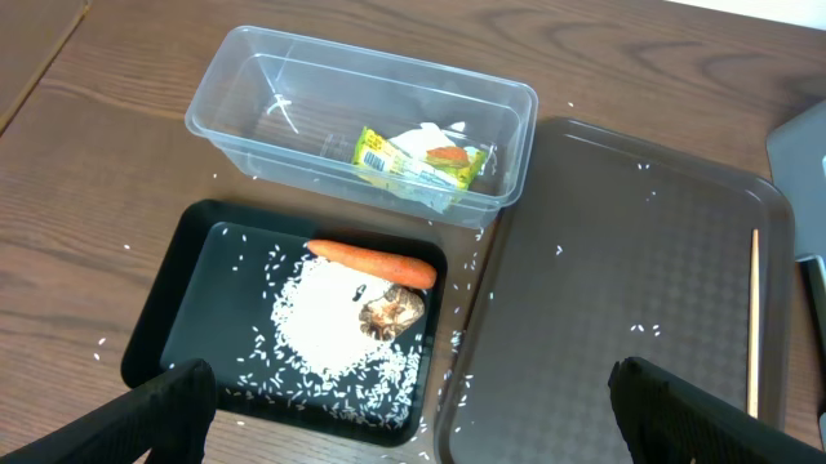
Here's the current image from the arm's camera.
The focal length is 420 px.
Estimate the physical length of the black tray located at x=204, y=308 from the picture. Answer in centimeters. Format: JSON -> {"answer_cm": 27.6}
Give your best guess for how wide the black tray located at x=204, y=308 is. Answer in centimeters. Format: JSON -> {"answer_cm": 19.6}
